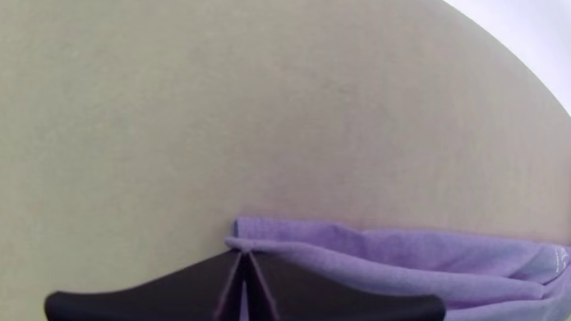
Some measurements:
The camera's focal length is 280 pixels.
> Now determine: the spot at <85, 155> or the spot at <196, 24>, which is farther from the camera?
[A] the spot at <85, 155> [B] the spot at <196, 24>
B
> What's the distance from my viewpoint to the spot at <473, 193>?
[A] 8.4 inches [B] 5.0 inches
A
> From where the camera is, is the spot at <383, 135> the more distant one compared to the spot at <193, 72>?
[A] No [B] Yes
B
